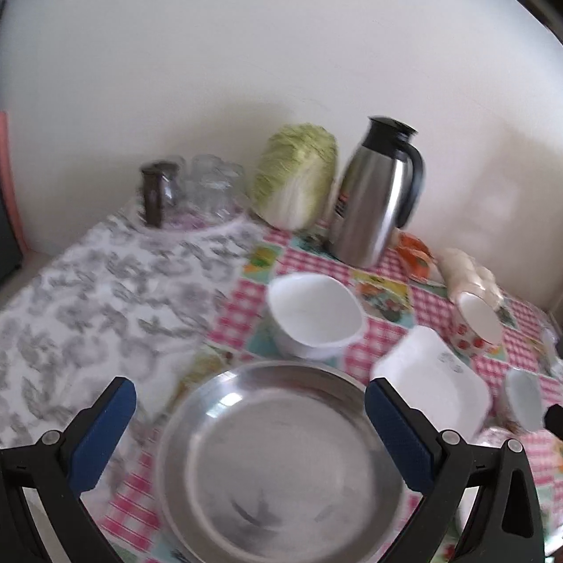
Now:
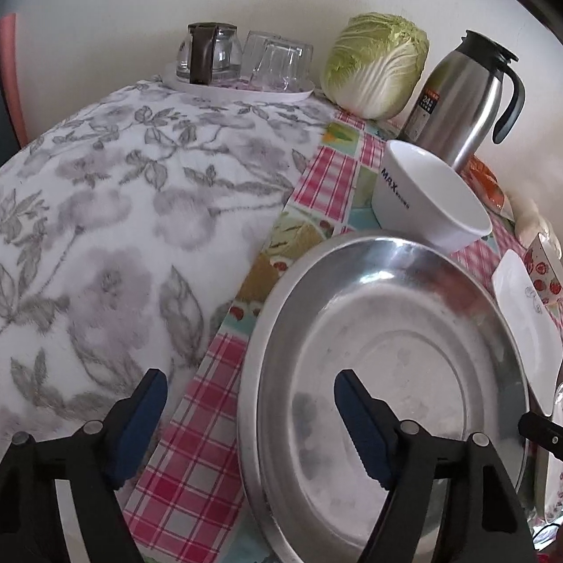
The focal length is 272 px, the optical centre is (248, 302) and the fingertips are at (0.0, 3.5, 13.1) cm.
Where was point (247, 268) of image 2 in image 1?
[172, 391]
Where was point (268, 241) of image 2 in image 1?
[186, 372]
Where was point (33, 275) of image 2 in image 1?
[52, 391]
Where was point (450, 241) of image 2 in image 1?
[318, 356]
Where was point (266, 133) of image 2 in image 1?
[198, 277]
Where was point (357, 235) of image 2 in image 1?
[239, 364]
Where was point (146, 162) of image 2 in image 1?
[114, 314]
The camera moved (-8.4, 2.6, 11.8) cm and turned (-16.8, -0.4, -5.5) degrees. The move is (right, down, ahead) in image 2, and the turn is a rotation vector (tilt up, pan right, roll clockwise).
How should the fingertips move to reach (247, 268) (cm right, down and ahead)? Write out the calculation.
In image 1: (172, 391)
Lens distortion: too large to triangulate
Estimated depth ≈ 17.0 cm
Right of the camera = (x - centre x) * depth / focal length = (247 - 248) * 17.0 / 272 = -0.1 cm
Down from the camera = (y - centre y) * depth / focal length = (268 - 302) * 17.0 / 272 = -2.1 cm
Offset = (right, down, depth) - fingertips = (-0.1, -2.1, 17.0) - (0.0, 3.5, 13.1) = (-0.1, -5.6, 3.9) cm
Is that point where the fingertips would close? no
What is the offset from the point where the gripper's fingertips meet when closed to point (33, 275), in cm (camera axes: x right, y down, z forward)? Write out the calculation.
In image 1: (52, 391)
Lens distortion: too large to triangulate
Estimated depth ≈ 14.3 cm
Right of the camera ≈ -14.8 cm
Down from the camera ≈ -1.8 cm
Offset = (right, down, depth) - fingertips = (-14.8, -1.8, 14.3) - (0.0, 3.5, 13.1) = (-14.8, -5.3, 1.2) cm
Is that point where the fingertips would close? no
